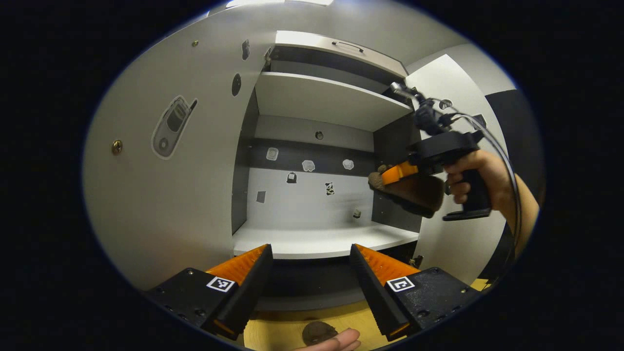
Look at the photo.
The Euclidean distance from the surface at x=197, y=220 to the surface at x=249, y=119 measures 349 mm.
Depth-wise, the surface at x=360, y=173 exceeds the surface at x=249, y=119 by 208 mm.
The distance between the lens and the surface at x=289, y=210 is 513 mm.
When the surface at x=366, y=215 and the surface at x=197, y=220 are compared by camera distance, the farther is the surface at x=366, y=215.
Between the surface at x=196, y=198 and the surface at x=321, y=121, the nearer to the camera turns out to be the surface at x=196, y=198.
